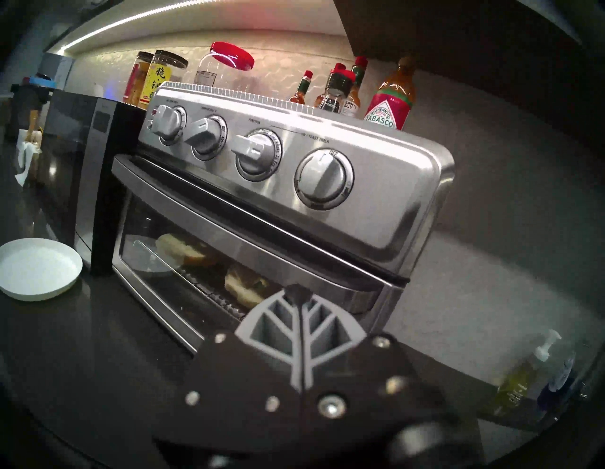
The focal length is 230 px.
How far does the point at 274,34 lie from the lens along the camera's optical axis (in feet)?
1.94

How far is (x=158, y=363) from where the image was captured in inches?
10.77

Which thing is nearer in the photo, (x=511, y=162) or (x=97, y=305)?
(x=97, y=305)

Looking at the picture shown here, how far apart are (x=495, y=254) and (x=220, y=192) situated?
1.841ft

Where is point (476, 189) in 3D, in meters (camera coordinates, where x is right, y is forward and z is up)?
(0.378, 0.448, 0.086)

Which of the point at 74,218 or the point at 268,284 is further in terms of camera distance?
the point at 74,218

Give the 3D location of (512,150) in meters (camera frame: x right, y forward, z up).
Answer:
(0.448, 0.403, 0.166)

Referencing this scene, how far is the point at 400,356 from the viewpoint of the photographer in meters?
0.07

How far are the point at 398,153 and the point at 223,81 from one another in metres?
0.61

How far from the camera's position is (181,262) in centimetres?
29.7

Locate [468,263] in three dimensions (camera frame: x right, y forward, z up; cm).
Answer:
(37.6, 47.1, -7.4)

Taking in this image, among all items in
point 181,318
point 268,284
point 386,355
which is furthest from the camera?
point 181,318

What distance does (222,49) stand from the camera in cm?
52.2

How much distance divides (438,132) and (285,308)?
53.7 centimetres

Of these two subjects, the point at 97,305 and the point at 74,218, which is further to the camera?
the point at 74,218

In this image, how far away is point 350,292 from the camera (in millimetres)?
143

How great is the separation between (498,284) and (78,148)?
900 mm

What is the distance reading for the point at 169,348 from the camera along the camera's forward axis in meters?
0.30

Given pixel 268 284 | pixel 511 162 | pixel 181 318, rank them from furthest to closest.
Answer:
pixel 511 162
pixel 181 318
pixel 268 284

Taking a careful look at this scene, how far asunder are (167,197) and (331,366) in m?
0.19

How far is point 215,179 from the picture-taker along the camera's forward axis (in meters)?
0.24

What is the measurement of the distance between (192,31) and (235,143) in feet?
2.94

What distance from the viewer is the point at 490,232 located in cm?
44.7
